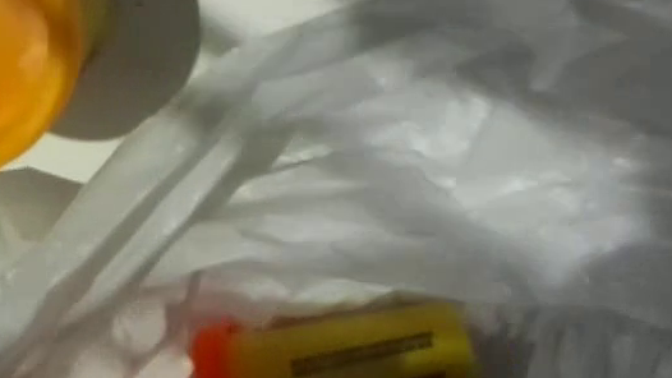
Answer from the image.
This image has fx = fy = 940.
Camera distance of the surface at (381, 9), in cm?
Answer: 15.7 cm.
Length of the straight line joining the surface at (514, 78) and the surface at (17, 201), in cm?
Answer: 11.7 cm.
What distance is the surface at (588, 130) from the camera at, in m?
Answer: 0.183 m.
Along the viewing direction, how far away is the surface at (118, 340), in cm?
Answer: 20.7 cm.
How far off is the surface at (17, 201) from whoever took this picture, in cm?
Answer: 21.7 cm.
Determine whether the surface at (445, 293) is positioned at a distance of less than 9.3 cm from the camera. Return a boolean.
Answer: False
